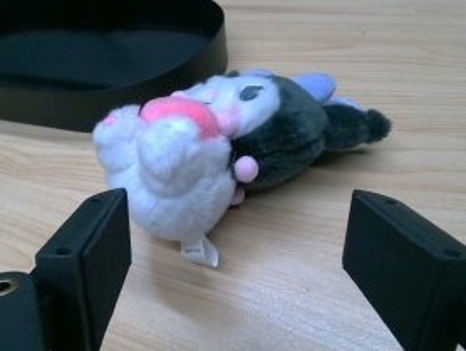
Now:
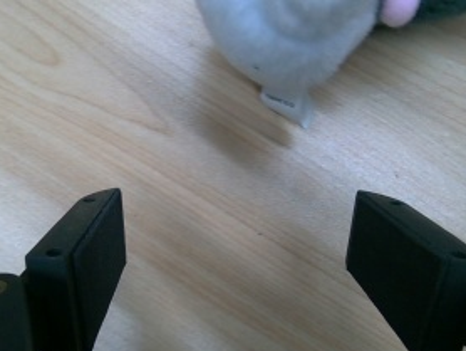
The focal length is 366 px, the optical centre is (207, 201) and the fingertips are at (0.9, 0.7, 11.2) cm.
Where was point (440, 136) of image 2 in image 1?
[333, 252]
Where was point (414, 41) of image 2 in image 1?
[291, 195]
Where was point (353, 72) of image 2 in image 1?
[251, 224]
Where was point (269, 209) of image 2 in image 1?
[202, 341]
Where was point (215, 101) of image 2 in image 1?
[148, 266]
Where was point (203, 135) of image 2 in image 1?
[141, 293]
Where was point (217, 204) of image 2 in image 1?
[156, 347]
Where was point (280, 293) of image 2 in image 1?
out of view
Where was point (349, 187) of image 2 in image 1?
[269, 308]
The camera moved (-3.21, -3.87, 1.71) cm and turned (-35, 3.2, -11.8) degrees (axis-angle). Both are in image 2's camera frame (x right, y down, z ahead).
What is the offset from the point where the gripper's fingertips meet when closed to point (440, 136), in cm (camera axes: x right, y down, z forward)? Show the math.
Match in image 1: (333, 252)
Lens distortion: small
With the camera's turn undone = (333, 252) rotated by (35, -3.2, 11.8) degrees = (331, 43)
Shift in x = 331 - 440 = -109 px
Pixels from centre = 331 - 207 = 124 px
Depth = (focal length * move right - pixels from centre * move ahead) / shift = (366 * (-3.21) - 124 * 1.71) / (-109) = (-1174.86 - 212.04) / (-109) = -1386.9 / (-109) = 12.7 cm
Right of the camera = (x - centre x) * depth / focal length = (440 - 207) * 12.7 / 366 = 8.1 cm
Down from the camera = (y - centre y) * depth / focal length = (136 - 201) * 12.7 / 366 = -2.3 cm
Offset = (right, down, depth) - fingertips = (8.1, -2.3, 12.7) - (0.9, 0.7, 11.2) = (7.2, -3.0, 1.5) cm
Is that point where the fingertips would close? no
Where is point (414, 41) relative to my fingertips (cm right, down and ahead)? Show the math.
Match in image 1: (291, 195)
Lens distortion: small
With the camera's turn undone = (291, 195) rotated by (35, -3.2, 11.8) degrees = (311, -39)
Shift in x = 311 - 414 = -103 px
Pixels from centre = 311 - 207 = 104 px
Depth = (focal length * move right - pixels from centre * move ahead) / shift = (366 * (-3.21) - 104 * 1.71) / (-103) = (-1174.86 - 177.84) / (-103) = -1352.7 / (-103) = 13.1 cm
Right of the camera = (x - centre x) * depth / focal length = (414 - 207) * 13.1 / 366 = 7.4 cm
Down from the camera = (y - centre y) * depth / focal length = (41 - 201) * 13.1 / 366 = -5.7 cm
Offset = (right, down, depth) - fingertips = (7.4, -5.7, 13.1) - (0.9, 0.7, 11.2) = (6.5, -6.4, 1.9) cm
Is that point where the fingertips would close? no
